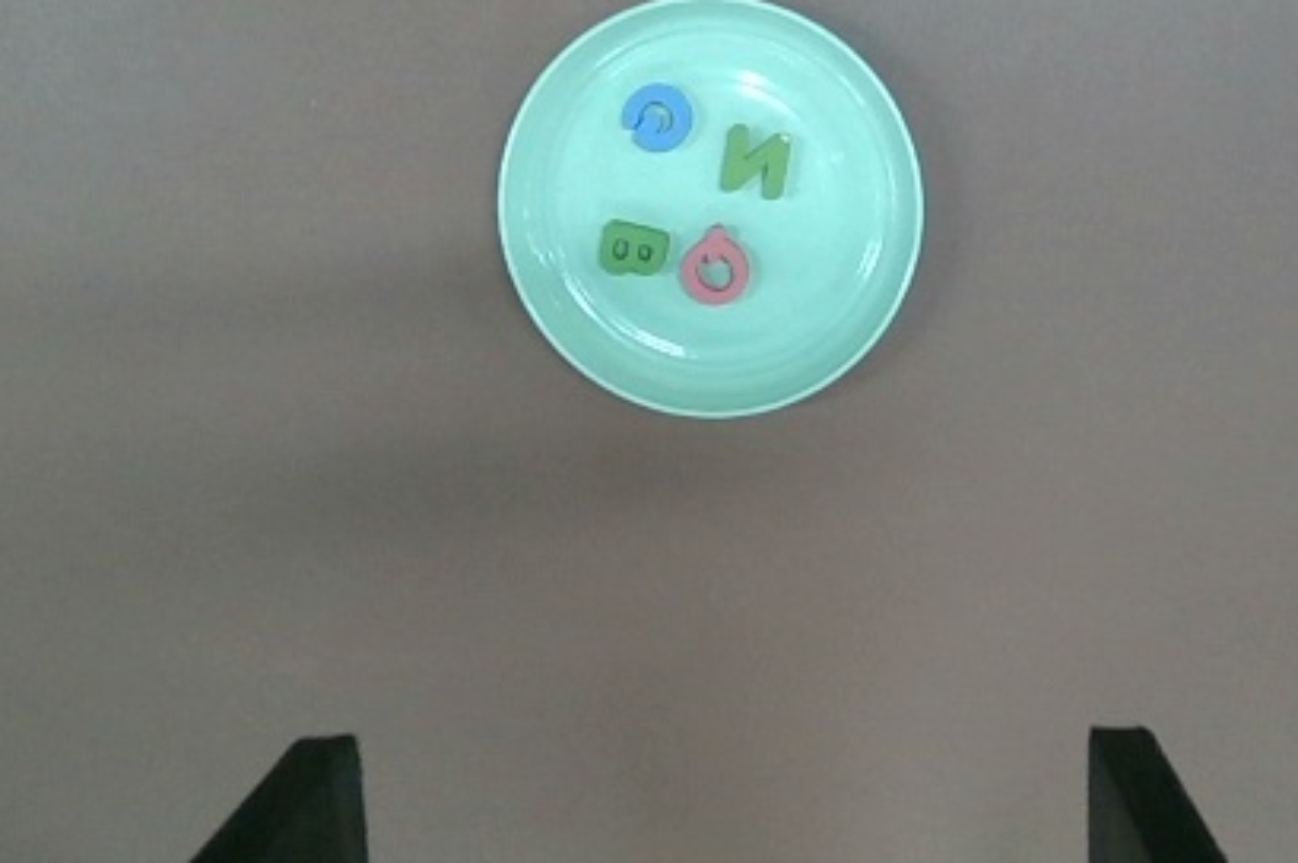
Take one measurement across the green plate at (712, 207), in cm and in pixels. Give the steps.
Physical size ≈ 19.7 cm
Edge pixels: (499, 207), (921, 207)
Size in the image = 921 - 499 = 422 px
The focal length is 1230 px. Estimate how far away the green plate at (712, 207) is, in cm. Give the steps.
Distance from the camera = focal length · physical size / size in the image = 1230 · 19.7 / 422 = 57.4 cm
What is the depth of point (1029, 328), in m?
0.604
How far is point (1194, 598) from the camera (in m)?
0.628
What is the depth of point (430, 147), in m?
0.594
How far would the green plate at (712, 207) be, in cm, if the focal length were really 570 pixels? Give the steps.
Distance from the camera = focal length · physical size / size in the image = 570 · 19.7 / 422 = 26.6 cm
